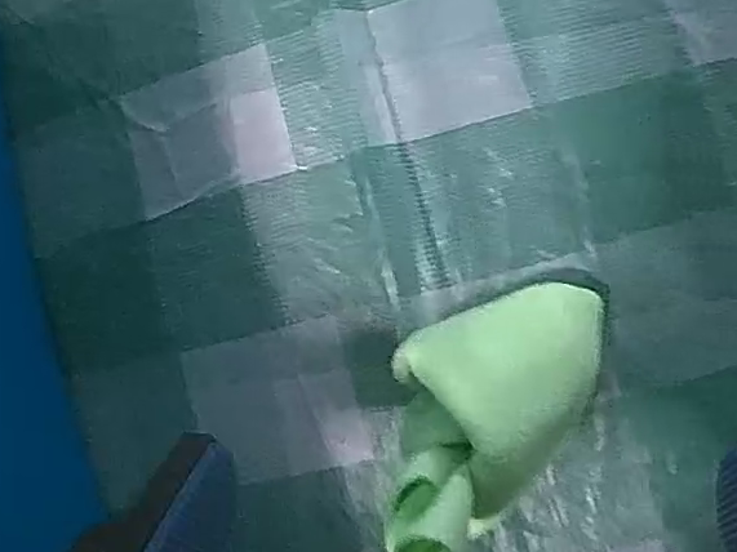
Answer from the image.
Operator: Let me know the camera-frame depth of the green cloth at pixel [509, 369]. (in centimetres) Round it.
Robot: It's roughly 13 cm from the lens.
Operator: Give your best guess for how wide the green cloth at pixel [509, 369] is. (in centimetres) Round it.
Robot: 3 cm
